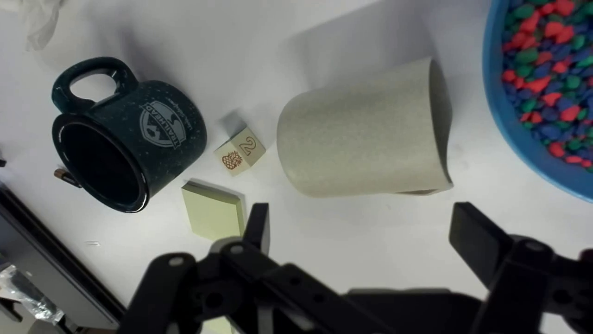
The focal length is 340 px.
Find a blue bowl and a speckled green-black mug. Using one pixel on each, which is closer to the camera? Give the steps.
Blue bowl: pixel (569, 176), depth ≈ 17.9 cm
Speckled green-black mug: pixel (130, 137), depth ≈ 27.8 cm
Depths: 17.9 < 27.8
Closer: blue bowl
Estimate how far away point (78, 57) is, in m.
0.37
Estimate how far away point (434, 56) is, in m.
0.22
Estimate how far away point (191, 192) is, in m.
0.41
